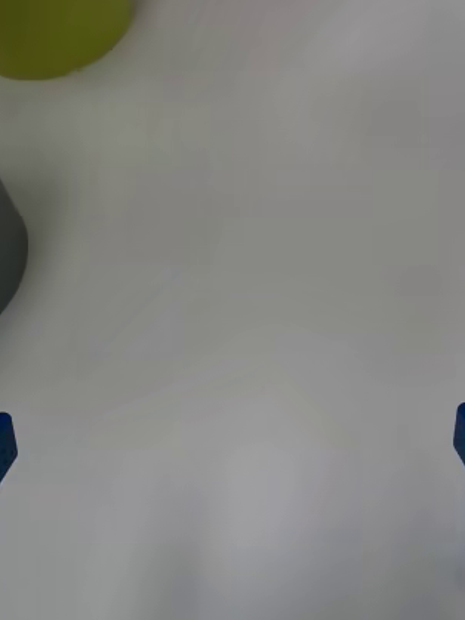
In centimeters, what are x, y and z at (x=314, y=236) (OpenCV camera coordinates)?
(5.8, -5.2, 40.5)

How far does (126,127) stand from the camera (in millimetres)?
462

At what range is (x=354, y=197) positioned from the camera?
0.41m

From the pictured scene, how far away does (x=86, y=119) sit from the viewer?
0.47 m

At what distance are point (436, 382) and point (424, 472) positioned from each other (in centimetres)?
5.4

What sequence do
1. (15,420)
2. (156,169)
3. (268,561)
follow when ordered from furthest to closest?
(156,169), (15,420), (268,561)

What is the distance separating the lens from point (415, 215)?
1.323 feet

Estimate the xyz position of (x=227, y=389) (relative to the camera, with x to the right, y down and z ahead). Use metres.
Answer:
(-0.003, 0.049, 0.368)

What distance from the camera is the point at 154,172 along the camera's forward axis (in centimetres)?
44.1

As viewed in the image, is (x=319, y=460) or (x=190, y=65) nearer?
(x=319, y=460)

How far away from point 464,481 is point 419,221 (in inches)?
6.78

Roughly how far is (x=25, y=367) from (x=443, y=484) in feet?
0.88

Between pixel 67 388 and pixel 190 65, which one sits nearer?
pixel 67 388

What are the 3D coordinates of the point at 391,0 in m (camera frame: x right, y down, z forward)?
(0.140, -0.273, 0.488)

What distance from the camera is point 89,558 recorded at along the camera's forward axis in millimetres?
340

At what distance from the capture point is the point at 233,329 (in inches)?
15.11

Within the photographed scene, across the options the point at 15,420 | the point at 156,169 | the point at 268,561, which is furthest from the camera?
the point at 156,169

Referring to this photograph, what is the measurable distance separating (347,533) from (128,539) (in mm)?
123

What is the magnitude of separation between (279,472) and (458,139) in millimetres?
275

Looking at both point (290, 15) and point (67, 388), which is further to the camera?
point (290, 15)

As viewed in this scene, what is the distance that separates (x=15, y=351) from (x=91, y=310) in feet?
0.18

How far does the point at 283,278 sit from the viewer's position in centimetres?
39.5

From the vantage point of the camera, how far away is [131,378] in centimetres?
37.8
